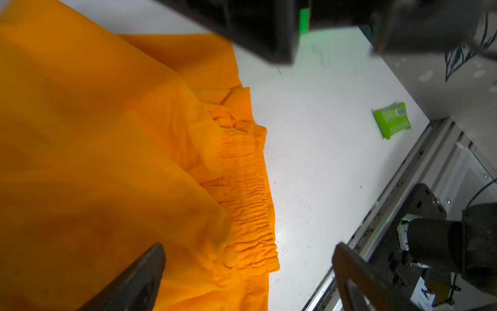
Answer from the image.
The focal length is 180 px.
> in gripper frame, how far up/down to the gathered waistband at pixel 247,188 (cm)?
2.3 cm down
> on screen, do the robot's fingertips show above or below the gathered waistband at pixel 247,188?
below
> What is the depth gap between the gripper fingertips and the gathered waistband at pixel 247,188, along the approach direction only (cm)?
about 8.1 cm
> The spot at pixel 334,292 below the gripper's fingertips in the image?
yes
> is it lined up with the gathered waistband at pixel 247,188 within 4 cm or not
yes
